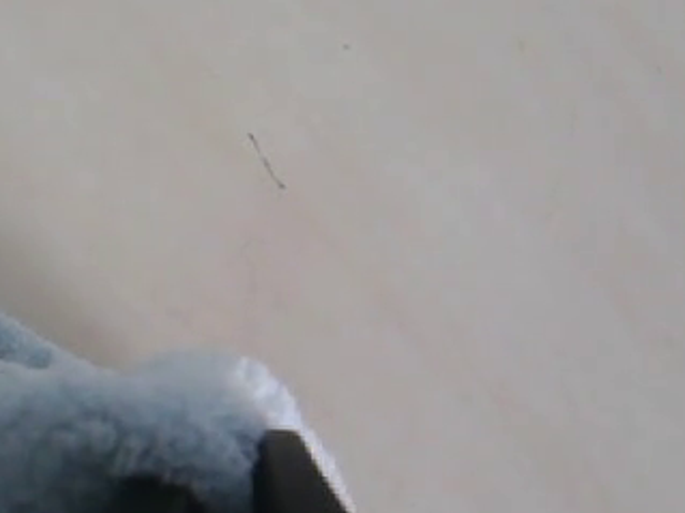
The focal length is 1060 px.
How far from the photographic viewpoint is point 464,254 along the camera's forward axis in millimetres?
395

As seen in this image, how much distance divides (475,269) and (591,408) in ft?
0.218

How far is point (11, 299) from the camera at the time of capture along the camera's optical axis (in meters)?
0.297

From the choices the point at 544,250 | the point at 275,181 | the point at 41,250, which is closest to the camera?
the point at 41,250

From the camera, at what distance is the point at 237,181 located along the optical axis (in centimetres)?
35.2

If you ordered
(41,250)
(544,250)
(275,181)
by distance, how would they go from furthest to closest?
(544,250)
(275,181)
(41,250)

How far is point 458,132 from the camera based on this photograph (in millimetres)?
413

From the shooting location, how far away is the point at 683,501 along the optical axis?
0.412 m

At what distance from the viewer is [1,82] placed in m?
0.317

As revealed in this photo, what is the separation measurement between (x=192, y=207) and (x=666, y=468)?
0.206 metres

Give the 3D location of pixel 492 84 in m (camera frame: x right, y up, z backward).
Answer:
(0.060, 0.069, -0.432)

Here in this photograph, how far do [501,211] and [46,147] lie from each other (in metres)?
0.178

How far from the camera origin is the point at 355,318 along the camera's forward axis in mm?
360

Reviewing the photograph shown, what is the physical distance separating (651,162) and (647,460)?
13.0 centimetres

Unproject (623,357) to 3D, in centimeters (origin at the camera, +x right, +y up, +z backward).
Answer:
(10.6, -3.8, -42.0)

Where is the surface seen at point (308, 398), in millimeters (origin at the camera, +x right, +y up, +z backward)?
(-11, -45, -340)

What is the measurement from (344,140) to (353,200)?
2.3 cm

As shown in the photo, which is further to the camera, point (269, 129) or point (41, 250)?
point (269, 129)

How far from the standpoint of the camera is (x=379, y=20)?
0.410 meters

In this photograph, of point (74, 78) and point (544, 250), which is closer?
point (74, 78)

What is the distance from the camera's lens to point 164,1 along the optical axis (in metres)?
0.359

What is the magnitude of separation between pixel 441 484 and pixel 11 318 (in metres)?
0.152

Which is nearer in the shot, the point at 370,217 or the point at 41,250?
the point at 41,250
